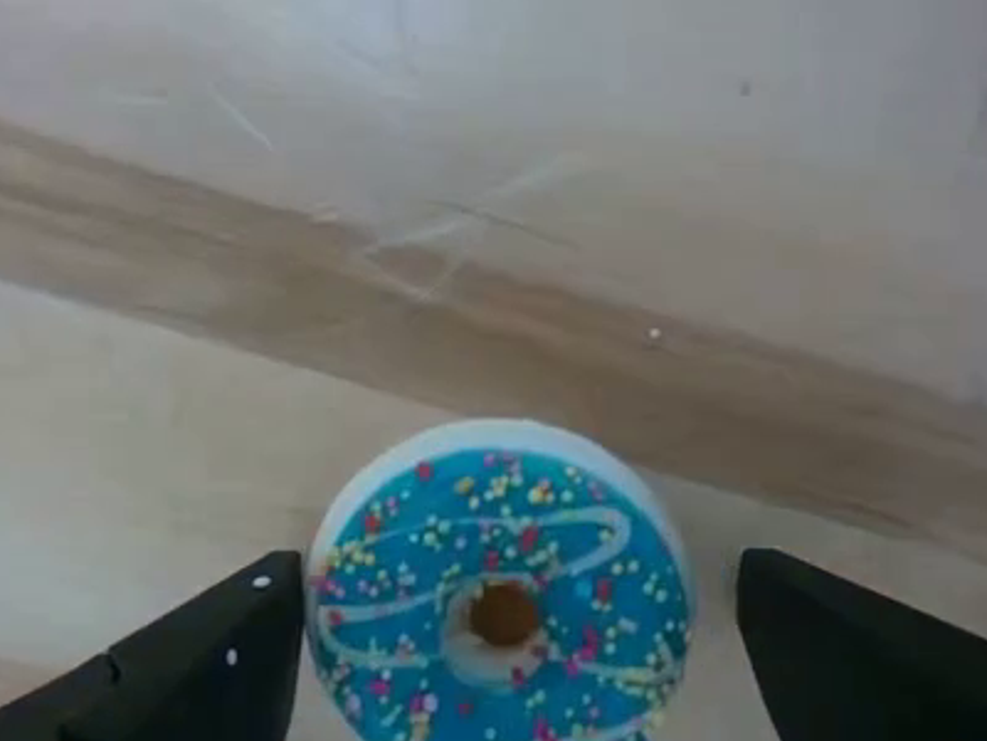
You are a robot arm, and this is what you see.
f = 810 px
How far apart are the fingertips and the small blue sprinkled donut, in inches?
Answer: 0.6 inches.
